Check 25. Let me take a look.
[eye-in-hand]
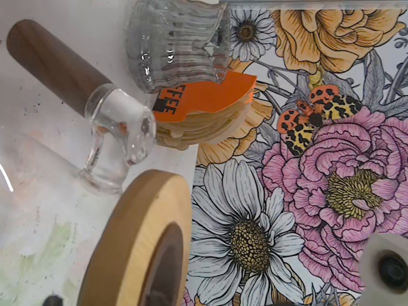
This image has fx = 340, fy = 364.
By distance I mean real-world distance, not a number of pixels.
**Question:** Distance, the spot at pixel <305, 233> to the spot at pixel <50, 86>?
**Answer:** The actual distance between the spot at pixel <305, 233> and the spot at pixel <50, 86> is close to 0.745 meters.

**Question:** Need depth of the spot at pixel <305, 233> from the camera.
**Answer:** The distance from the camera to the spot at pixel <305, 233> comes out to 0.820 meters.

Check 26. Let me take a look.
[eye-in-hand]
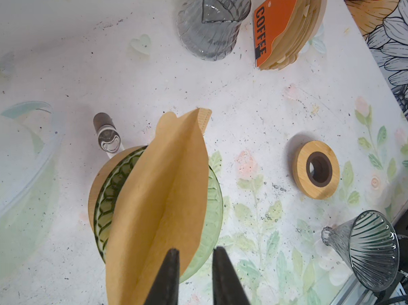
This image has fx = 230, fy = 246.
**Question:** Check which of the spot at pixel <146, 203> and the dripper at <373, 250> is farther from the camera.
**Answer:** Comparing the dripper at <373, 250> and the spot at pixel <146, 203>, the more distant object is the dripper at <373, 250>.

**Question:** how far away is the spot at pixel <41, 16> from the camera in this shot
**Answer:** The range from the camera to the spot at pixel <41, 16> is 0.308 meters.

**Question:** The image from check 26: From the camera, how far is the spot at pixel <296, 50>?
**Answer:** The camera sees the spot at pixel <296, 50> at a depth of 0.407 meters.

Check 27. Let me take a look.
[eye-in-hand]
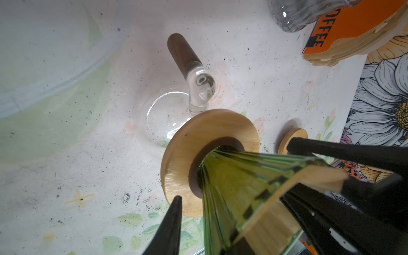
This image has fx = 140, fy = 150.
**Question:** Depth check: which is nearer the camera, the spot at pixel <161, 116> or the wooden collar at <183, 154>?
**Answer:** Of the spot at pixel <161, 116> and the wooden collar at <183, 154>, the lower depth value goes to the wooden collar at <183, 154>.

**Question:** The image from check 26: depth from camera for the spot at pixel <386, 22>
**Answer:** Seen from the camera, the spot at pixel <386, 22> lies at a depth of 0.563 meters.

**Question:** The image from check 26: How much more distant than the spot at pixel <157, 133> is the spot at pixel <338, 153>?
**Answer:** The spot at pixel <338, 153> is more remote from the camera than the spot at pixel <157, 133> by 0.344 meters.

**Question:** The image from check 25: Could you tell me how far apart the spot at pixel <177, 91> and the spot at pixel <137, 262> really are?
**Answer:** The straight-line distance between the spot at pixel <177, 91> and the spot at pixel <137, 262> is 0.384 meters.

